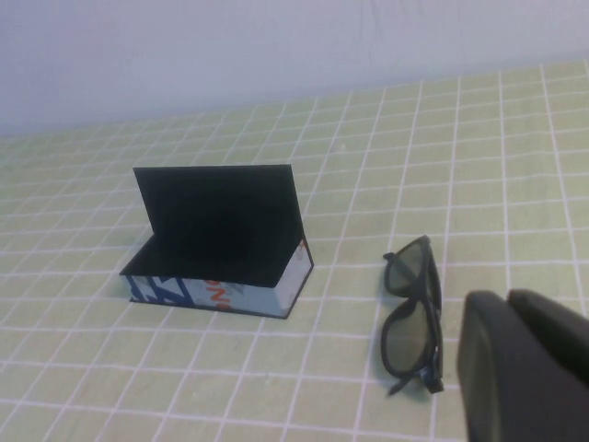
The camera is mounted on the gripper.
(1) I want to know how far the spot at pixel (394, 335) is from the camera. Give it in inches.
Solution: It's 15.8 in away.
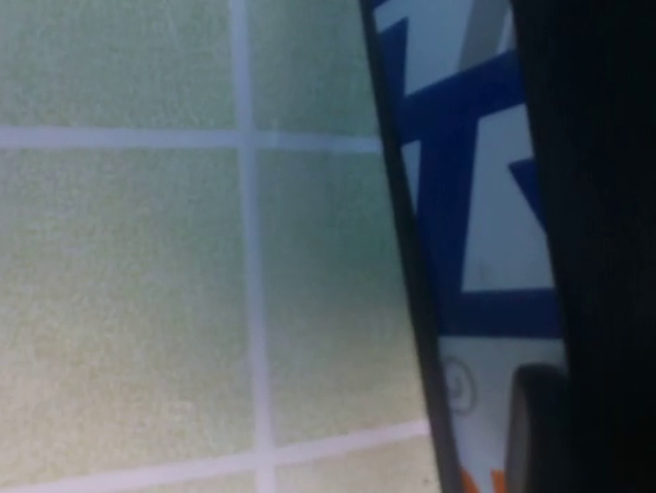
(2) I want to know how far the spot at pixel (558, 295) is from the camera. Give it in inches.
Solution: It's 4.7 in away.
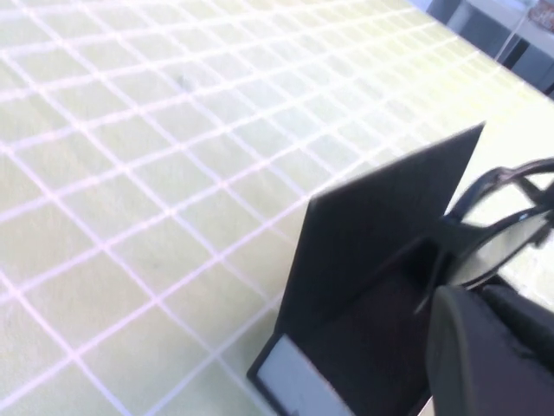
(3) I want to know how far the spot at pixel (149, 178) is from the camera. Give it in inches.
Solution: It's 12.4 in away.
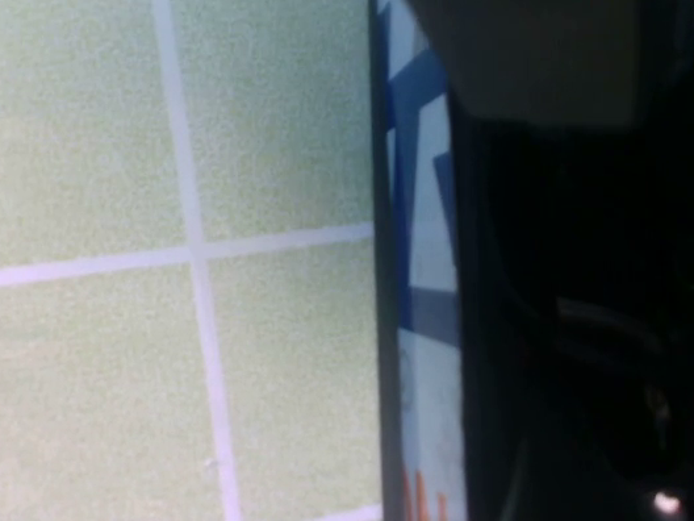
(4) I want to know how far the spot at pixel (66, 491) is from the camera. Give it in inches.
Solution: It's 5.0 in away.
